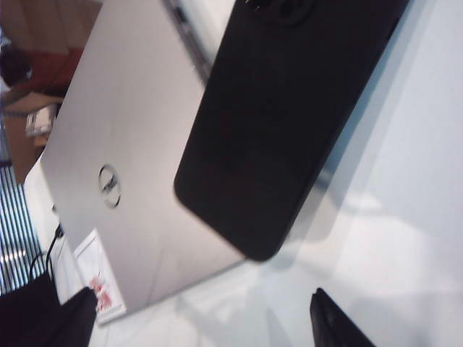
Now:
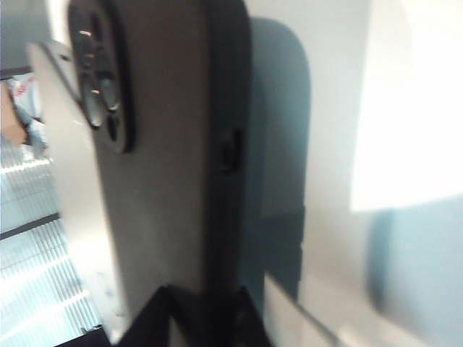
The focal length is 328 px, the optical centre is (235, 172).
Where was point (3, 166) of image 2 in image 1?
out of view
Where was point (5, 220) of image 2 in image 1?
out of view
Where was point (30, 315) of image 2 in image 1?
out of view
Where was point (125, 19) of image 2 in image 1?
out of view
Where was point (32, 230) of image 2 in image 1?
out of view
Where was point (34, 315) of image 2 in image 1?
out of view
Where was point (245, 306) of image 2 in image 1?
on the gripper
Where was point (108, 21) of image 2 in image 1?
out of view
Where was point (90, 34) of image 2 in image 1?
out of view
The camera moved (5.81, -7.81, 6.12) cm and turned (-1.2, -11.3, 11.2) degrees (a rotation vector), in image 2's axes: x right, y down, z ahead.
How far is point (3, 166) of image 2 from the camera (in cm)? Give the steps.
In image 1: out of view, so can't triangulate
Depth by eye ≈ 189.8 cm
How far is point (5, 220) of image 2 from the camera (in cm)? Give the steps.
In image 1: out of view, so can't triangulate
Depth by eye ≈ 190.3 cm
